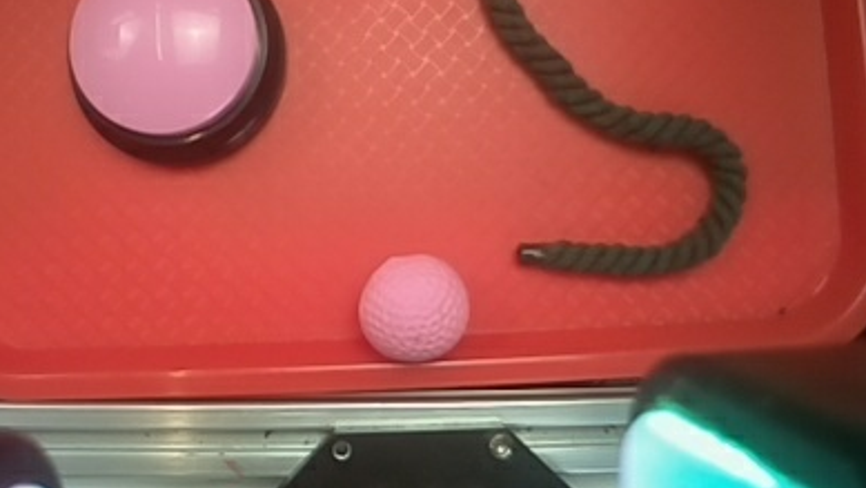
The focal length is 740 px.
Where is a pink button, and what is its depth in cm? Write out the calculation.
Position in the image: (168, 36)
Opposite edges: (70, 43), (263, 43)
Size in pixels = 263 - 70 = 193 px
Actual size ≈ 7.5 cm
Depth = focal length × actual size / size in pixels = 740 × 7.5 / 193 = 28.8 cm
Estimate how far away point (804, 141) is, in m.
0.305
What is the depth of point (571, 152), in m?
0.304
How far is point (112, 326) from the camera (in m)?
0.300
